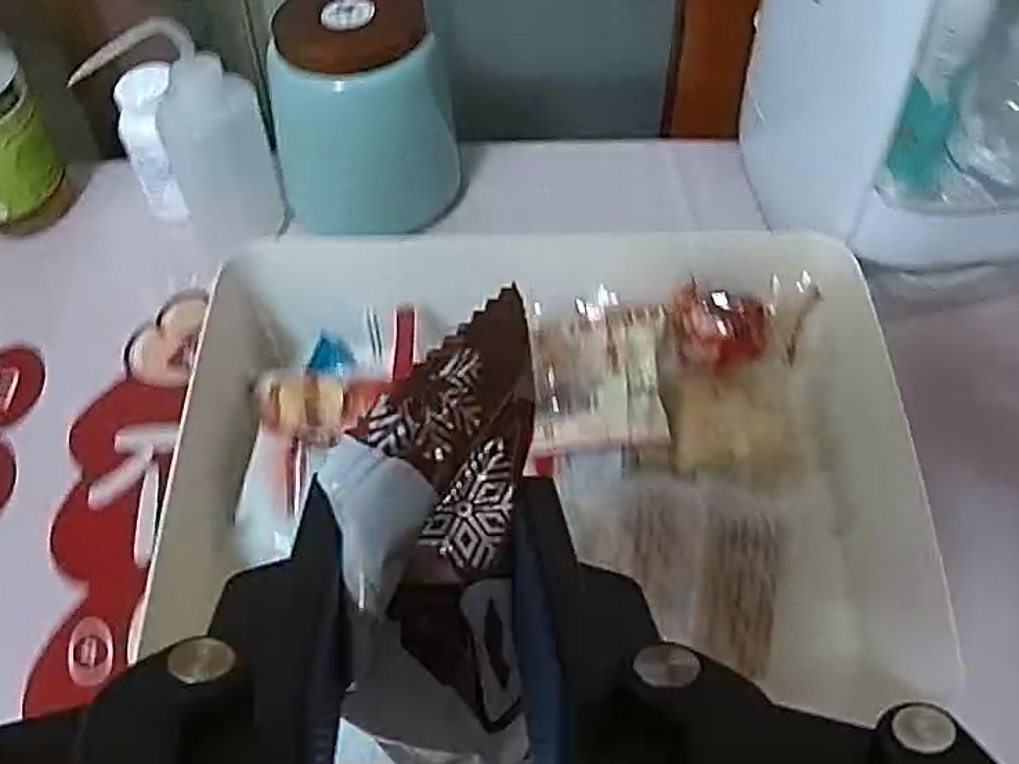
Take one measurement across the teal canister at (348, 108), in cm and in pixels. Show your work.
True size ≈ 10.0 cm
Edge pixels: (275, 120), (448, 93)
Size in pixels = √((448 − 275)² + (120 − 93)²) = 175 px
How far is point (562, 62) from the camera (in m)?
0.580
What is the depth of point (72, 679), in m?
0.362
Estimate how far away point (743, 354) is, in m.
0.408
